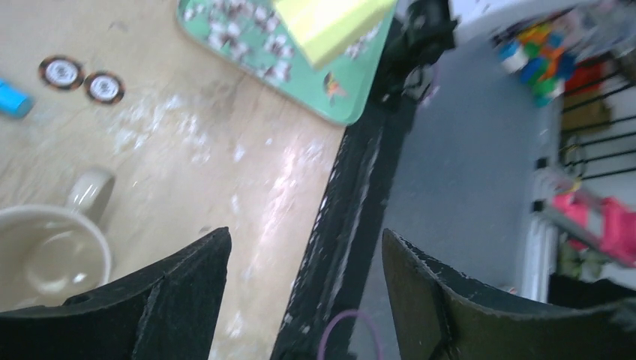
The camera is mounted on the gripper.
<question>camera frame (x right, y down, z forward): where is the mug relative to the fingertip point, in cm?</question>
<answer>(-26.7, 5.5, 18.1)</answer>
<question>Give the handle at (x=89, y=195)'s location relative to the fingertip point as (x, y, z) in cm; axes follow the camera with x right, y down, z forward.</question>
<answer>(-17.4, -1.4, 10.0)</answer>
